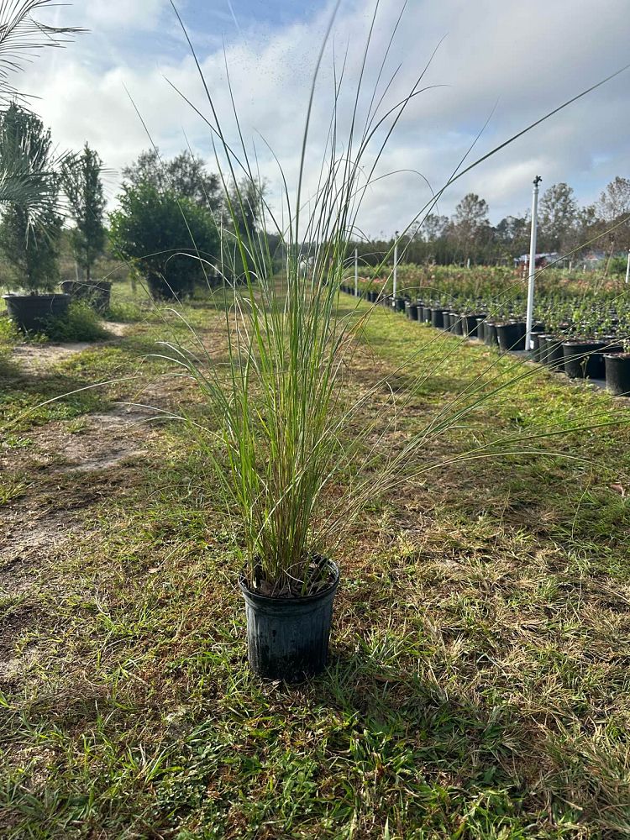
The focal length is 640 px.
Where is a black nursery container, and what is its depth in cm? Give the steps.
Position in the image: (289, 632)
Opposite edges: (259, 675), (337, 566)
Span in the image = sqrt((337 - 259)^2 + (675 - 566)^2) = 134 px
Real span: about 40.9 cm
Distance = focal length * real span / span in the image = 640 * 40.9 / 134 = 195.3 cm
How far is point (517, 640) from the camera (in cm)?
209.1
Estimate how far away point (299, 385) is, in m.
1.90
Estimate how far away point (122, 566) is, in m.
2.37
